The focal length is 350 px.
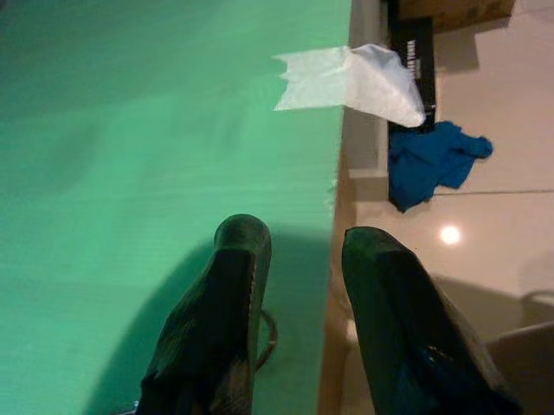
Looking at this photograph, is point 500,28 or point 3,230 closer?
point 3,230

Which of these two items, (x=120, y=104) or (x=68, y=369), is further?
(x=120, y=104)

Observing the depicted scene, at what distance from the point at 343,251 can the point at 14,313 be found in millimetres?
170

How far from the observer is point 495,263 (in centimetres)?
69.4

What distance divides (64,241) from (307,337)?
145mm

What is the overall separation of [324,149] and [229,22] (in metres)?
0.144

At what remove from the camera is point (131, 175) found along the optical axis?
0.650 feet

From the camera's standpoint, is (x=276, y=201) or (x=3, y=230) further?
(x=3, y=230)

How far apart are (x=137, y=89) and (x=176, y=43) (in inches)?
1.85

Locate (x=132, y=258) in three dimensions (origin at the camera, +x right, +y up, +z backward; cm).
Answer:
(-7.1, -2.4, -16.8)

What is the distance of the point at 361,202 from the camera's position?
2.722 feet

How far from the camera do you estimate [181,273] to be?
0.506 feet

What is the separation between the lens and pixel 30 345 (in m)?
0.162

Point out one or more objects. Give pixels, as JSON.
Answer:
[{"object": "thin metal ring", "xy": [273, 334]}]

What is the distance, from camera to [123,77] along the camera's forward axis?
256 millimetres

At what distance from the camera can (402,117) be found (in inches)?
6.99

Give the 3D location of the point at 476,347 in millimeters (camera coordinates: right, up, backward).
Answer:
(34, -24, -60)

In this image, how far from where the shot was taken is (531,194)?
28.84 inches
